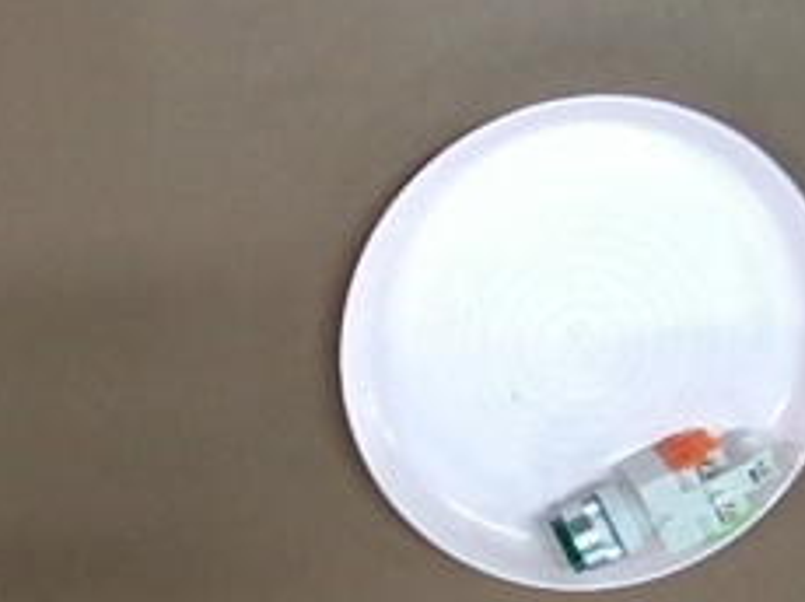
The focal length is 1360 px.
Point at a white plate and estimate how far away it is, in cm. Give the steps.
Pixel: (603, 281)
Endpoints: (479, 569), (706, 115)
Apparent span = sqrt((706 - 479)^2 + (569 - 115)^2) = 508 px
Physical span ≈ 18.6 cm
Distance = focal length * physical span / apparent span = 1360 * 18.6 / 508 = 49.8 cm
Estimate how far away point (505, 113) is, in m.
0.49
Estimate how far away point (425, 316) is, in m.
0.51
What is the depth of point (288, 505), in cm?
53.8
